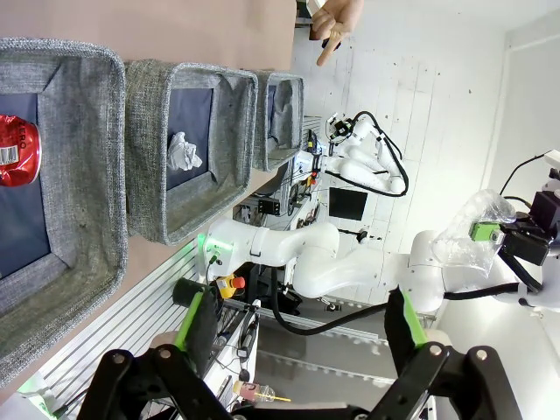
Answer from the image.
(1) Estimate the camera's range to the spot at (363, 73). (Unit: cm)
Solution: About 308.5 cm.
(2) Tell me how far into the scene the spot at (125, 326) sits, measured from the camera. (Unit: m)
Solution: It's roughly 0.632 m from the lens.
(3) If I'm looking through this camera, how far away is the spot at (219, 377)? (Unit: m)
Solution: Roughly 1.006 m from the viewpoint.
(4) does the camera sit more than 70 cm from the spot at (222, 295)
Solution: Yes
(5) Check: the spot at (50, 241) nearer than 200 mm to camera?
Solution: No
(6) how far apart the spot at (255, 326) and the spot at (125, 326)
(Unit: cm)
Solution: That's roughly 75.4 cm.
